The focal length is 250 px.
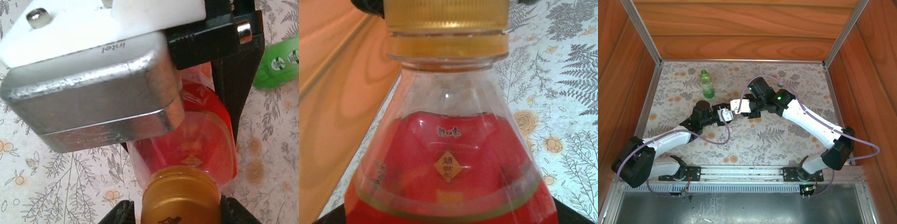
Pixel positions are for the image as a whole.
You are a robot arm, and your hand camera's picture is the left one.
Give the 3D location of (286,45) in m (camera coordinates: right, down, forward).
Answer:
(0.181, -0.087, 0.323)

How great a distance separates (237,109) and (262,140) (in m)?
0.287

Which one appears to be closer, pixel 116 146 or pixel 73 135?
pixel 73 135

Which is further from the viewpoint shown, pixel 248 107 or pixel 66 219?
pixel 248 107

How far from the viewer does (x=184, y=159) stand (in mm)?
112

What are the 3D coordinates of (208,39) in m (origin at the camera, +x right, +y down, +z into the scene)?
(0.015, -0.019, 0.065)

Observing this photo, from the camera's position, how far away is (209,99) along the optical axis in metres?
0.127

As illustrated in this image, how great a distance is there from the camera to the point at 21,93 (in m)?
0.066

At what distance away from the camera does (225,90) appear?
0.430 feet

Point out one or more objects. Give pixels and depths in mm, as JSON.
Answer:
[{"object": "ribbed orange-gold plastic screw cap", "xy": [181, 218], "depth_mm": 86}]

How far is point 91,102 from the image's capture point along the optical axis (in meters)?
0.064

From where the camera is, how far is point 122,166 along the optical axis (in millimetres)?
313

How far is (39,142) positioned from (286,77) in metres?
0.328

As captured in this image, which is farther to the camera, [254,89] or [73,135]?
[254,89]

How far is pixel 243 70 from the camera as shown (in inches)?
4.75

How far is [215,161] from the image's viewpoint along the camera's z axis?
11.8 cm
